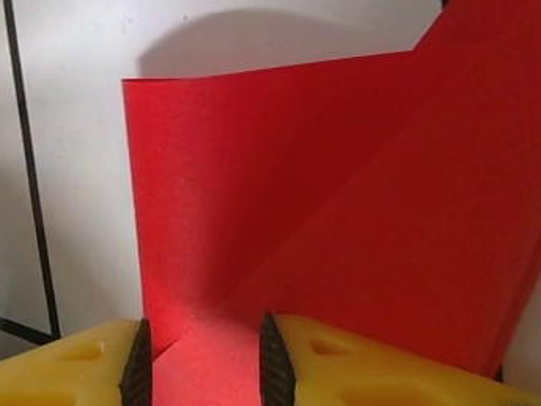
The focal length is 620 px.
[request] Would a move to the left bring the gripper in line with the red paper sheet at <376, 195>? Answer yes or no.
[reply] no
